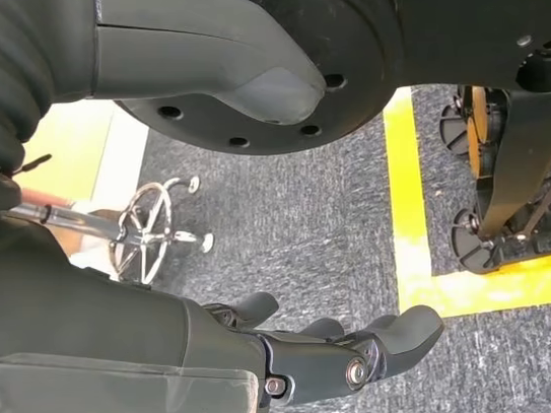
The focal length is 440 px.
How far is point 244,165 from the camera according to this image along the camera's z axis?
4.225 ft

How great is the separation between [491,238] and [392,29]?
1.774 ft

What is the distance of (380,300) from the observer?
0.796m

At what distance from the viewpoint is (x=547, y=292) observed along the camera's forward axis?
0.580m

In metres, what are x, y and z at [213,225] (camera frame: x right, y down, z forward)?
(-0.177, 0.057, 1.311)

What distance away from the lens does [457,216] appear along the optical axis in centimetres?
70.4

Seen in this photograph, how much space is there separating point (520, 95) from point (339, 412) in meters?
0.694

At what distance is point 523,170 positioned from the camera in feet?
1.249

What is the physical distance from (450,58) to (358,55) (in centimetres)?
9.8

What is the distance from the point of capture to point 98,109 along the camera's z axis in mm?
1862

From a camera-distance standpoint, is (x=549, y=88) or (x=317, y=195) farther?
(x=317, y=195)

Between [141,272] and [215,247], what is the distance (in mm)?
290

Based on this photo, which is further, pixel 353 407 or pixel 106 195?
pixel 106 195

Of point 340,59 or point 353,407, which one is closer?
point 340,59

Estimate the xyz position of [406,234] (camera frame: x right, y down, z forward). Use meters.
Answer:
(0.245, 0.053, 0.794)

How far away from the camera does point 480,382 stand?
61.5 centimetres

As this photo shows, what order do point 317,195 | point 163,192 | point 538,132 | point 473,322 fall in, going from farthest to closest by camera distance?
1. point 163,192
2. point 317,195
3. point 473,322
4. point 538,132

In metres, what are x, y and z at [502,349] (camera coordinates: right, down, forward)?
(0.333, 0.210, 0.605)

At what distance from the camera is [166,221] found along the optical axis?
56.14 inches

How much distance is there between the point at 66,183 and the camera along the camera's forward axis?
1.675 metres

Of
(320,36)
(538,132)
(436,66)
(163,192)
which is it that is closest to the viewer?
(320,36)

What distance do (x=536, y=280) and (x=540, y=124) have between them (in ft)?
1.245

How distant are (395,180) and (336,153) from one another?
0.195m
